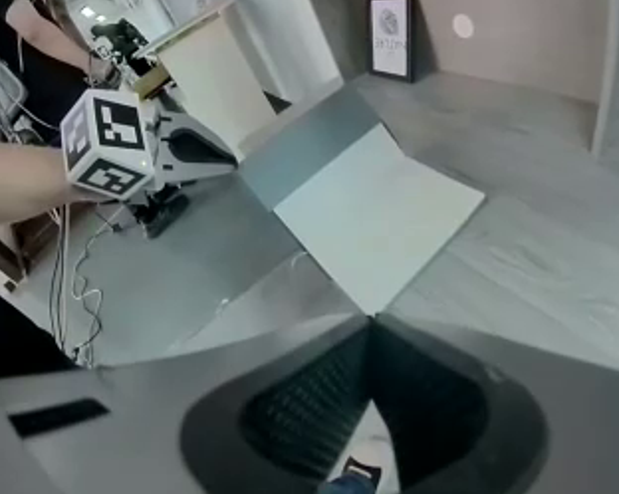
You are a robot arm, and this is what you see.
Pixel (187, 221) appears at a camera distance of 154.5 cm.
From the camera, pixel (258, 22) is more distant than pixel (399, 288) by 85.6 cm.
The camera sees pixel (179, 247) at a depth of 143.9 cm.
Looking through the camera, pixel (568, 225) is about 26.4 cm away.
